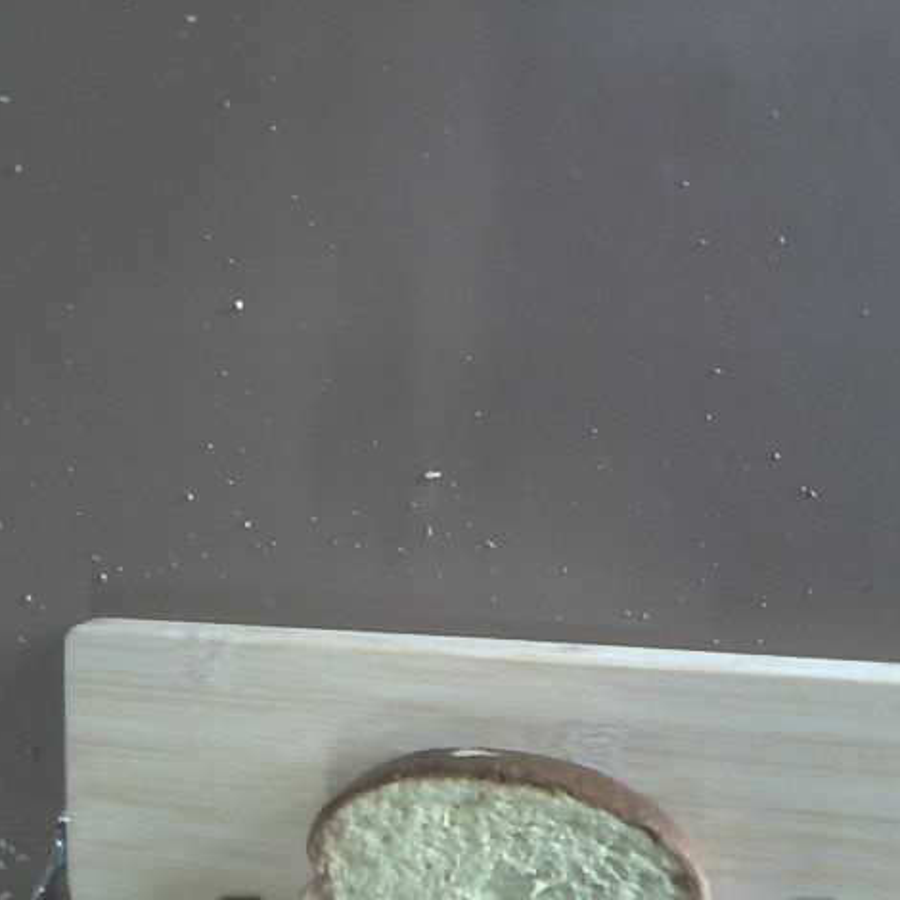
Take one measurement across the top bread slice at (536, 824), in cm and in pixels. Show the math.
Real size ~ 9.4 cm
Opposite edges: (313, 824), (673, 824)
Size in the image = 673 - 313 = 360 px
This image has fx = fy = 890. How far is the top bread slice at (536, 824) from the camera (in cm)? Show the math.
Depth = focal length * real size / size in the image = 890 * 9.4 / 360 = 23.2 cm
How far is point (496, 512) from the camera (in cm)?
26.1
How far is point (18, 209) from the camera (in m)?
0.295
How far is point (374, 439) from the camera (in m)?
0.269
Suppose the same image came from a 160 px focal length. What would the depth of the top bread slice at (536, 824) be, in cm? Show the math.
Depth = focal length * real size / size in the image = 160 * 9.4 / 360 = 4.2 cm
